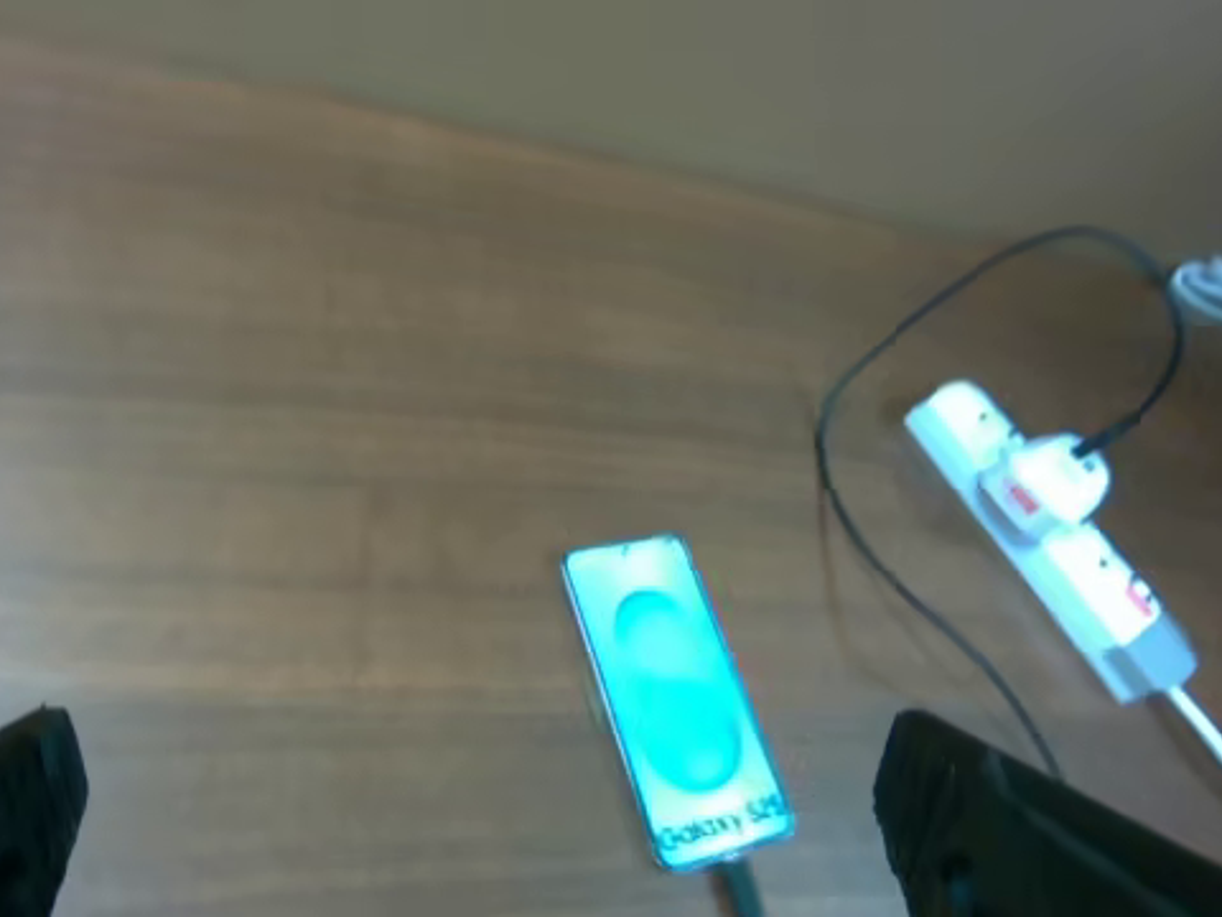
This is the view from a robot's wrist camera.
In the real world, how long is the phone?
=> It's 14.6 centimetres long.
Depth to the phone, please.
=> Approximately 37.1 centimetres.
